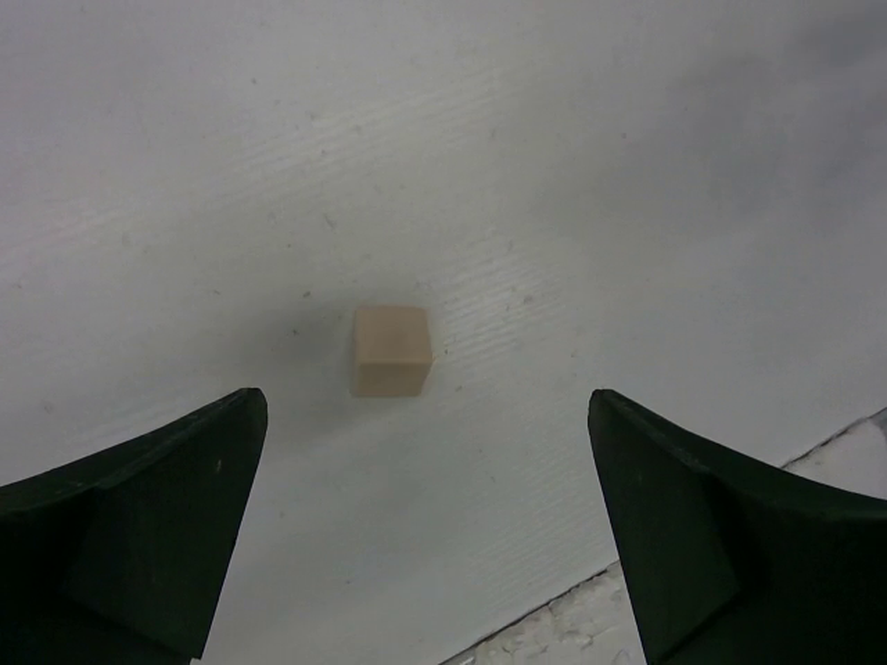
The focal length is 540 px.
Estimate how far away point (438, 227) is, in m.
0.235
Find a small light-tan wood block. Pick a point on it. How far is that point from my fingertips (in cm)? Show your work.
Where the fingertips would meet: at (422, 426), depth ~ 14.8 cm
Small light-tan wood block: at (392, 340), depth ~ 22.0 cm
Ahead = object depth - fingertip depth = 22.0 - 14.8 = 7.2 cm
Right of the fingertips ~ -1.6 cm
Down from the fingertips ~ -2.3 cm
Straight-line distance = sqrt(ahead**2 + right**2 + down**2) = sqrt(7.2**2 + (-1.6)**2 + (-2.3)**2) = 7.7 cm
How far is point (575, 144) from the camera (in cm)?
24.6
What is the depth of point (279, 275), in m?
0.214
